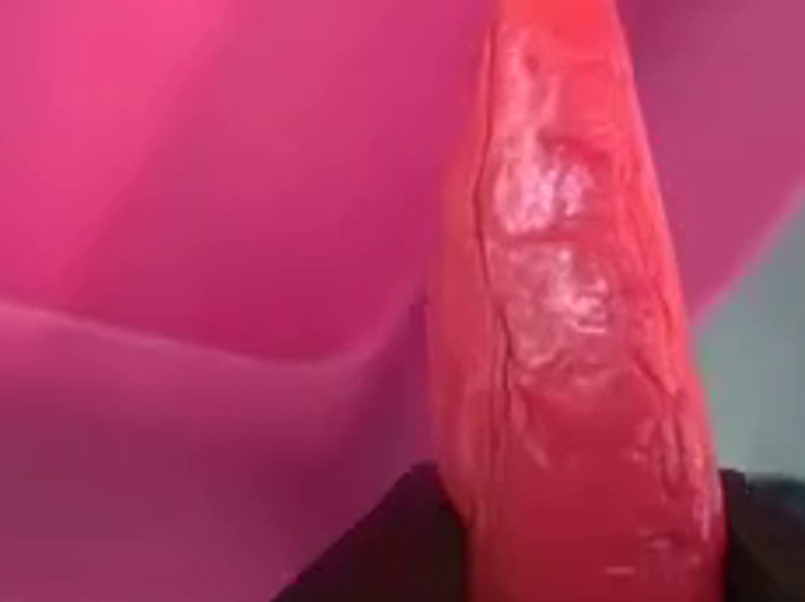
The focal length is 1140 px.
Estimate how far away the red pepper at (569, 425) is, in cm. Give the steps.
Actual span ≈ 2.2 cm
Edges: (439, 433), (704, 417)
Apparent span = √((704 − 439)² + (433 − 417)²) = 265 px
Depth = focal length × actual span / apparent span = 1140 × 2.2 / 265 = 9.5 cm
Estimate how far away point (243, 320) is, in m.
0.251
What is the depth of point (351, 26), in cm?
20.9
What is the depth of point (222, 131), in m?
0.217
